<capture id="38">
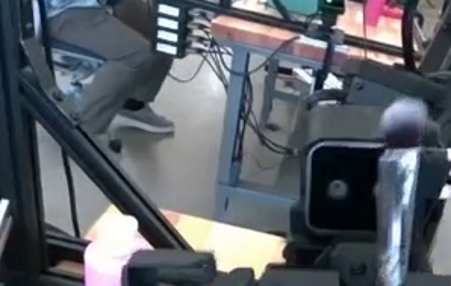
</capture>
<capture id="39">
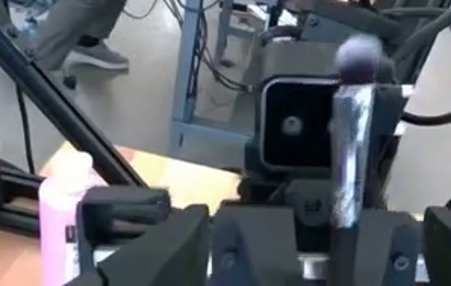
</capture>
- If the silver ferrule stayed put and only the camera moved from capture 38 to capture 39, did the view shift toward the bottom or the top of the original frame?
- the bottom
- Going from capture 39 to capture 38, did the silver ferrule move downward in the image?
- yes
